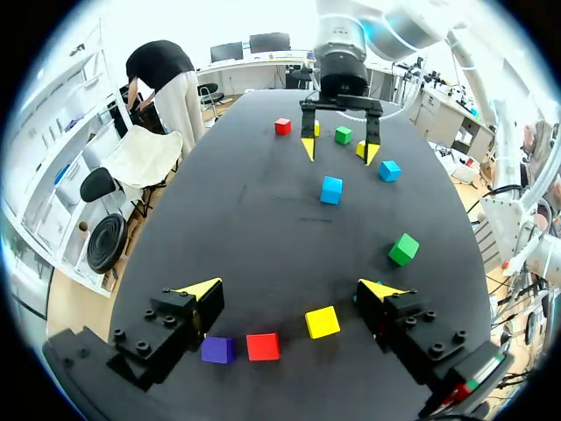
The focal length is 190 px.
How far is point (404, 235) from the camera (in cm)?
22.3
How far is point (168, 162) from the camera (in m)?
1.052
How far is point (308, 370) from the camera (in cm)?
15.5
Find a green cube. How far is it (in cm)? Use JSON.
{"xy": [404, 250], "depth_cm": 21.1}
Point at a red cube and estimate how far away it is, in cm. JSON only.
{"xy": [264, 348], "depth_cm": 15.1}
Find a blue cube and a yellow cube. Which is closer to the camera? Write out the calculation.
Blue cube: at (331, 190), depth ~ 27.3 cm
Yellow cube: at (322, 322), depth ~ 16.7 cm
Comparison: 16.7 < 27.3
Closer to the camera: yellow cube
